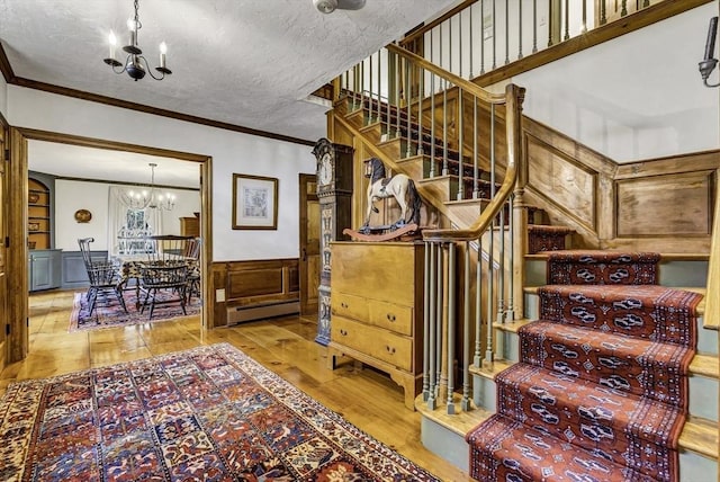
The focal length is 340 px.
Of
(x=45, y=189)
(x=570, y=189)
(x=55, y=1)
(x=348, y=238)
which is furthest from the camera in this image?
(x=45, y=189)

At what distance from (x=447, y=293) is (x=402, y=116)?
7.96 ft

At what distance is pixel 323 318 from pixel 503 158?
2.27 meters

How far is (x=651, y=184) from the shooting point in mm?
2342

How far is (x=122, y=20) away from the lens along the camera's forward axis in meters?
2.25

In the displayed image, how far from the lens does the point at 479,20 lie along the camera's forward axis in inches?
150

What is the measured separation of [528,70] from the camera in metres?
3.07

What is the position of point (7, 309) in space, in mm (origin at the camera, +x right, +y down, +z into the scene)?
(-3047, 588, 2938)

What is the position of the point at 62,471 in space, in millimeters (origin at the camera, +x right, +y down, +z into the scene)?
(-1383, 1069, 1580)

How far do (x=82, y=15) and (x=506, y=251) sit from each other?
10.1 feet

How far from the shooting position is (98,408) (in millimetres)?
2154

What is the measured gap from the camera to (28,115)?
10.2 ft

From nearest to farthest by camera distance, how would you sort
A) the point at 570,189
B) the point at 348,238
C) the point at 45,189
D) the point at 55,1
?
the point at 55,1 → the point at 570,189 → the point at 348,238 → the point at 45,189

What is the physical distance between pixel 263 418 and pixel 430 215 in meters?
1.82

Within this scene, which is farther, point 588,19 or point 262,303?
point 262,303

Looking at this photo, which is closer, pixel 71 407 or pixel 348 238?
pixel 71 407

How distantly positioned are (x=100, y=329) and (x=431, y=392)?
4.22 meters

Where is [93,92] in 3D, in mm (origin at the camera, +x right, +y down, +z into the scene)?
(-2642, -1469, 3377)

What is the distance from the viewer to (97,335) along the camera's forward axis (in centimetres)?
386

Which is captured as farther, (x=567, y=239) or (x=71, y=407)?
(x=567, y=239)

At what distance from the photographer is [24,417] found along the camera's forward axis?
2049 mm

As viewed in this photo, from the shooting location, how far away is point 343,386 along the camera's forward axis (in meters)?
2.52

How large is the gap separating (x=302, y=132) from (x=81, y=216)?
6.52 metres
